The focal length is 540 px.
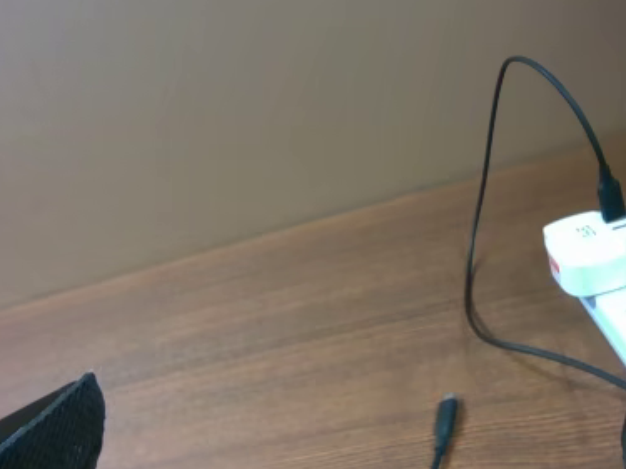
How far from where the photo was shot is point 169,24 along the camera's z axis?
56.5 centimetres

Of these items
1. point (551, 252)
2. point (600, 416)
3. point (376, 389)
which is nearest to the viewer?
point (600, 416)

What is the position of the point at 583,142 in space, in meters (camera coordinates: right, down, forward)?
(0.300, -0.101, 0.568)

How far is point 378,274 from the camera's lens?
49.3cm

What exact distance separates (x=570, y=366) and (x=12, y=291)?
2.299ft

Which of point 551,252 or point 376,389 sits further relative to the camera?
point 376,389

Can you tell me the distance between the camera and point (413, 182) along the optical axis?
619 millimetres

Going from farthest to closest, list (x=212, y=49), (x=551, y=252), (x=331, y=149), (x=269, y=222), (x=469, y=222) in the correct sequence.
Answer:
(x=269, y=222) → (x=331, y=149) → (x=212, y=49) → (x=469, y=222) → (x=551, y=252)

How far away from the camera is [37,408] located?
8.4cm

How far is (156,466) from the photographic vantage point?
15.20 inches

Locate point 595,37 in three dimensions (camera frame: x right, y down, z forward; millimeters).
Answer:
(290, -202, 521)

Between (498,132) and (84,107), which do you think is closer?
(498,132)

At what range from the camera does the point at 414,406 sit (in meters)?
0.340

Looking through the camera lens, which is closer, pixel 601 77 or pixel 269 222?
pixel 601 77

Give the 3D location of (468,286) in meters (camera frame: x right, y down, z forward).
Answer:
(0.125, 0.041, 0.426)

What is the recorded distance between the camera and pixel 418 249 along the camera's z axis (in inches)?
19.87

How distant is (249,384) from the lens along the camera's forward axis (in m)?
0.425

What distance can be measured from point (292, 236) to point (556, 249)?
0.348 metres

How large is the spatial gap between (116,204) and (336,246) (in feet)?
0.936

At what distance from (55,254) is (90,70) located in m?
0.249

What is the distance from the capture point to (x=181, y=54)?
0.578 m

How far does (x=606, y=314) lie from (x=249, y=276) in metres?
0.365

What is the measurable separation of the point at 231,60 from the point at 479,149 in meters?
0.288
